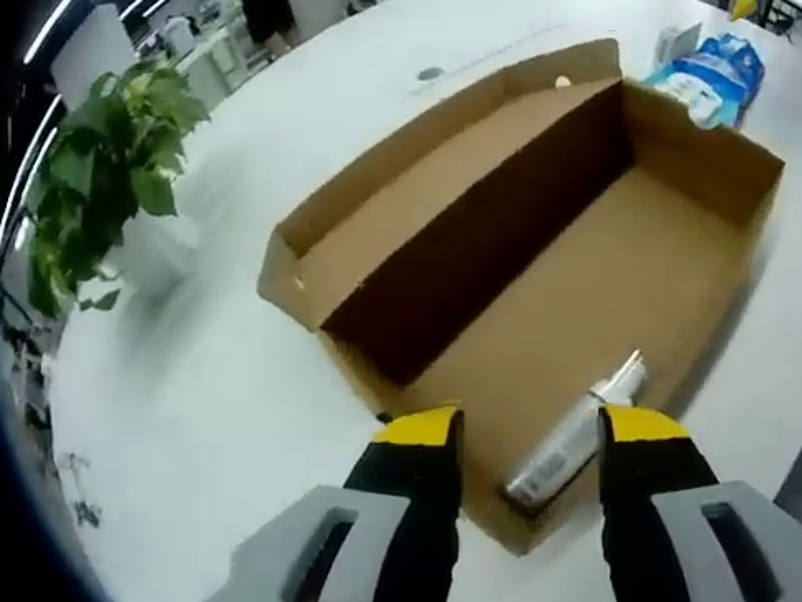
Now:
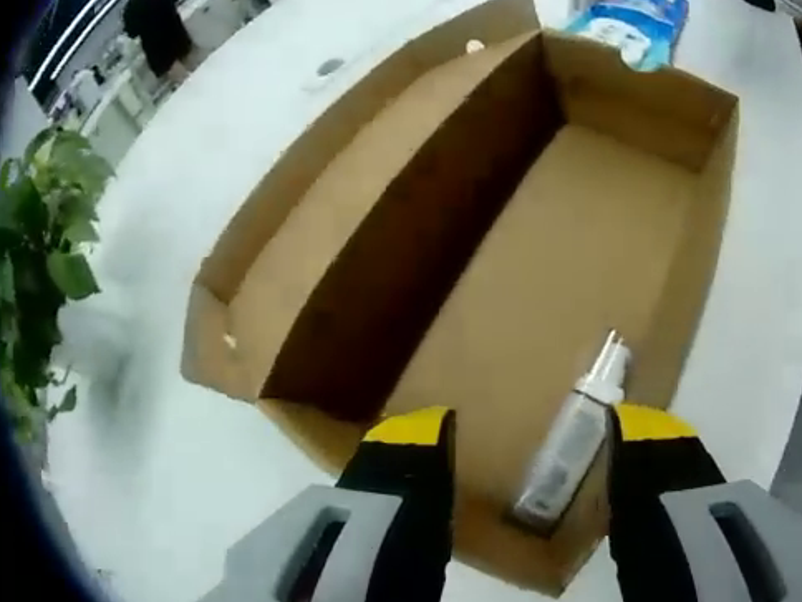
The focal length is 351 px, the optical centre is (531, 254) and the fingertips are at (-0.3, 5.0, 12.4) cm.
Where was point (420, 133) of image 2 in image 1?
[501, 152]
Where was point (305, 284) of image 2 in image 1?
[371, 261]
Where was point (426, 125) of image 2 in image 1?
[508, 146]
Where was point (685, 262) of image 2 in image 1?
[712, 303]
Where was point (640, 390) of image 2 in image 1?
[648, 401]
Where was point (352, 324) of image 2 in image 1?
[411, 296]
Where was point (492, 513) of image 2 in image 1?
[489, 485]
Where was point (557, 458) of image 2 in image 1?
[559, 447]
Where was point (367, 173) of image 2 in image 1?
[447, 178]
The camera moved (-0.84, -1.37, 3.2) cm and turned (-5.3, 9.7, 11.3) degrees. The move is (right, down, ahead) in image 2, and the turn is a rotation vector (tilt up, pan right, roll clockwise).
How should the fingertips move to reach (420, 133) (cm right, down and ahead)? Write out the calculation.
Match in image 1: (501, 152)
Lens distortion: small
Corrected for the turn = (501, 152) rotated by (5.3, -9.7, -11.3) degrees = (414, 126)
Disparity in y = 126 - 133 = -7 px, too small to triangulate
Depth by eye ~ 18.2 cm
Right of the camera ~ -6.3 cm
Down from the camera ~ -6.8 cm
From the fingertips = (right, down, depth) - fingertips = (-6.3, -6.8, 18.2) - (-0.3, 5.0, 12.4) = (-6.0, -11.8, 5.8) cm
Between the fingers? no
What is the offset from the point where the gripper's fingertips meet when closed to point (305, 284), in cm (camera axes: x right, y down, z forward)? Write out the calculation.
Match in image 1: (371, 261)
Lens distortion: too large to triangulate
Depth by eye ~ 14.2 cm
Right of the camera ~ -10.8 cm
Down from the camera ~ 1.4 cm
From the fingertips = (right, down, depth) - fingertips = (-10.8, 1.4, 14.2) - (-0.3, 5.0, 12.4) = (-10.5, -3.6, 1.8) cm
Between the fingers? no
